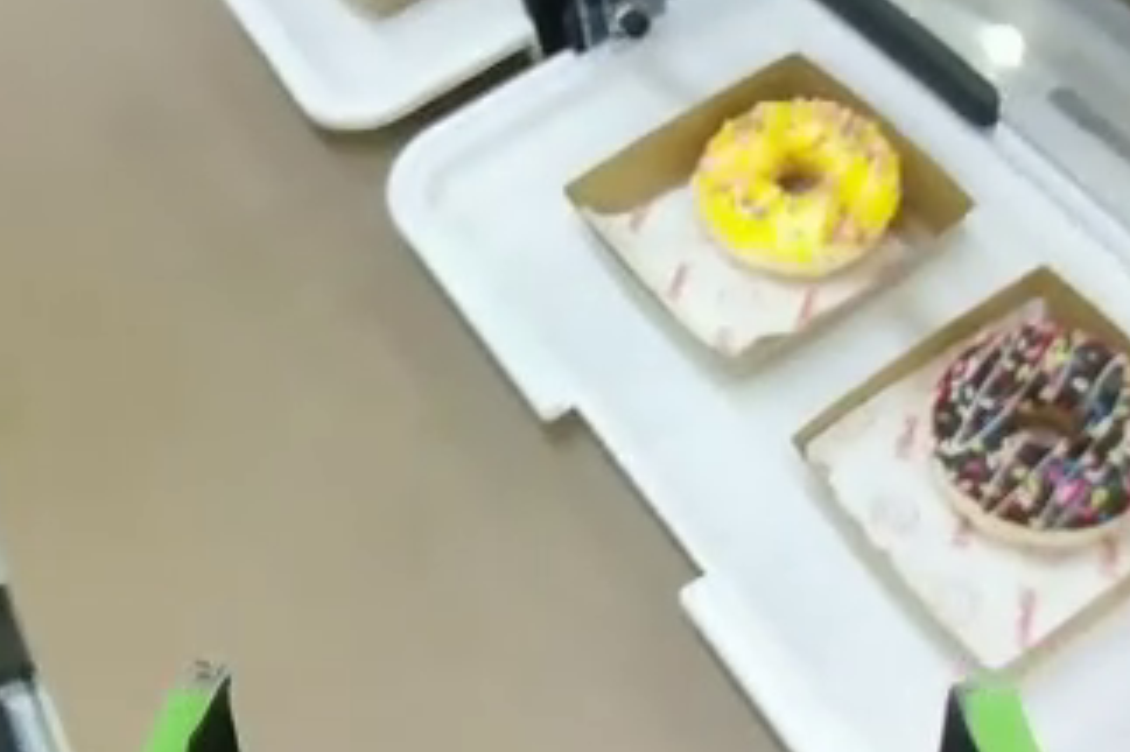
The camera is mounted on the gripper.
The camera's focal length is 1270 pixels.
Operator: gripper aperture needed for the yellow donut? No need to be exact.
Robot: Approximately 9 centimeters.
Operator: How far back from the lens is the yellow donut? No need to be exact.
Robot: Approximately 58 centimeters.
